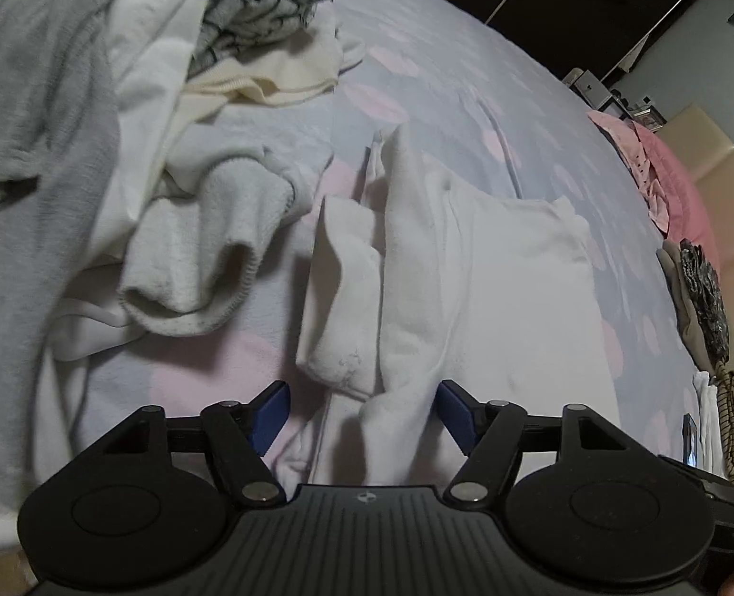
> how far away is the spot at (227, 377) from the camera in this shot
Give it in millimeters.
I'd say 154 millimeters.
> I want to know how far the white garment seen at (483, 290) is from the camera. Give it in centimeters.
Looks like 19.7 centimeters.
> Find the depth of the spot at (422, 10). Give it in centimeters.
It's roughly 72.8 centimeters from the lens.
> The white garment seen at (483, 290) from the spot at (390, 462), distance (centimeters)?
About 11.7 centimeters apart.
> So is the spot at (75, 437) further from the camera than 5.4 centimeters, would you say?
yep
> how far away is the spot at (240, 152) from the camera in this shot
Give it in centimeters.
Maybe 13.5 centimeters.
